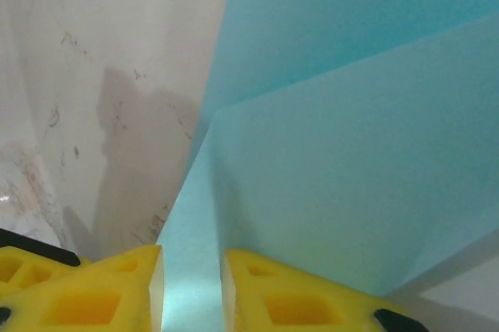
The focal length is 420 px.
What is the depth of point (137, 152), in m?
0.134
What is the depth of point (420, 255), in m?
0.065
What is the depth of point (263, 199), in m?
0.085
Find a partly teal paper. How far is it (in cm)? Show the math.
Position in the image: (359, 173)
Edge pixels: (309, 79), (385, 294)
Span in the image = √((385 - 309)² + (294 - 79)²) = 228 px
True span ≈ 3.9 cm
Depth = focal length · true span / span in the image = 420 · 3.9 / 228 = 7.2 cm
